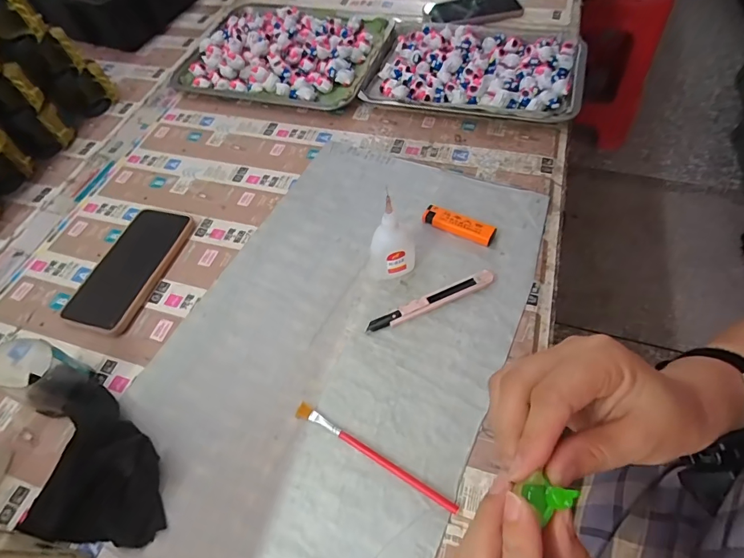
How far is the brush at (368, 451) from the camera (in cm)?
33.5
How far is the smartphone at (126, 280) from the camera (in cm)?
47.3
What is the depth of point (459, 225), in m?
0.453
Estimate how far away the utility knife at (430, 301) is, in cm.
41.0
